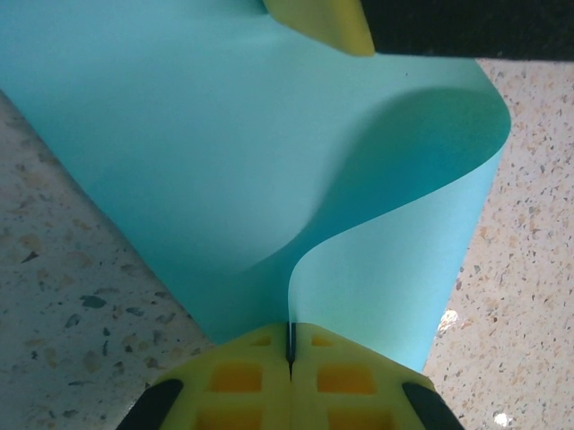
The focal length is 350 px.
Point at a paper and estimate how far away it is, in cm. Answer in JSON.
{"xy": [262, 160], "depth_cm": 8.6}
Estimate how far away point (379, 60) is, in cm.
9.3
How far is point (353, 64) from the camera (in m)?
0.091
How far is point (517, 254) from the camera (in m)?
0.134
